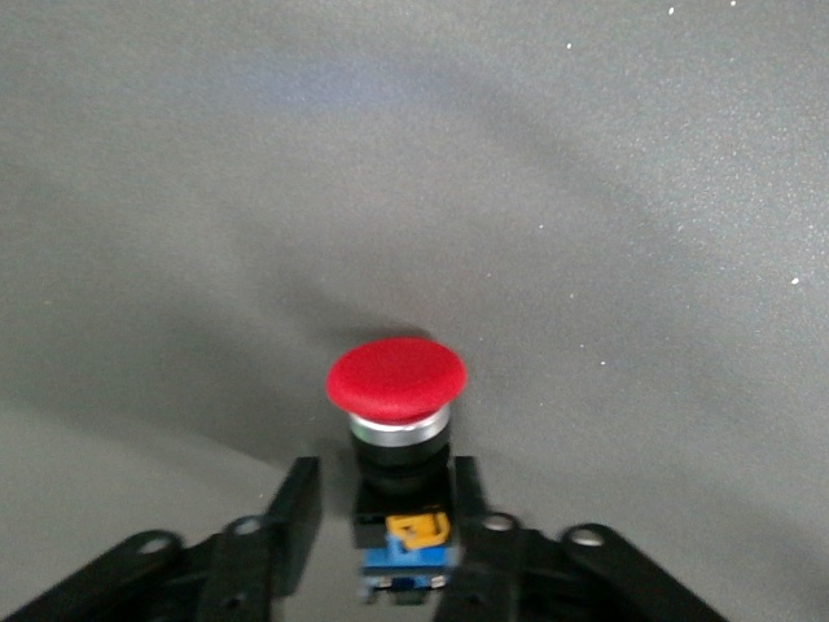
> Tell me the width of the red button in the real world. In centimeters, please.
About 3.8 cm
